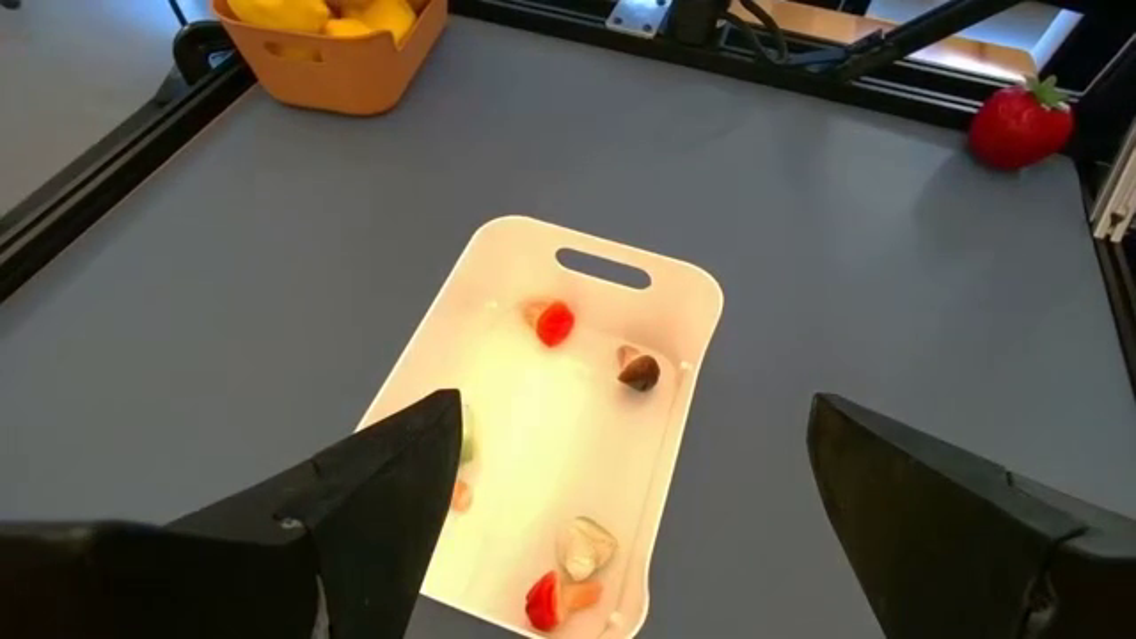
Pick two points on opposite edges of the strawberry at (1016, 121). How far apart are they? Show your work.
True size: about 6.7 cm
Edge pixels: (1001, 89), (1036, 161)
Size in pixels = sqrt((1036 - 1001)^2 + (161 - 89)^2) = 80 px
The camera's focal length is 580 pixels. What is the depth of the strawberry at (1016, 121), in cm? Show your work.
Distance from the camera = focal length * true size / size in pixels = 580 * 6.7 / 80 = 48.6 cm
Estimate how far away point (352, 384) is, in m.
0.35
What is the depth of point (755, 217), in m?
0.45
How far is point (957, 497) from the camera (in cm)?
7.0
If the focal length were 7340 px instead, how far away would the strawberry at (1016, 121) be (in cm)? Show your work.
Distance from the camera = focal length * true size / size in pixels = 7340 * 6.7 / 80 = 614.7 cm
